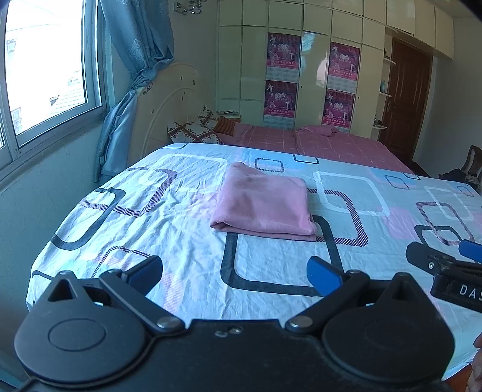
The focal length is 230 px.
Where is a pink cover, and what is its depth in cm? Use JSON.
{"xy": [256, 203], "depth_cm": 52.2}
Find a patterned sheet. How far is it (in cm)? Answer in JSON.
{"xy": [154, 208], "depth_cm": 54.8}
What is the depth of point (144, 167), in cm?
72.9
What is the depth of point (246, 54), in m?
2.251
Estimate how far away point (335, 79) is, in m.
2.241
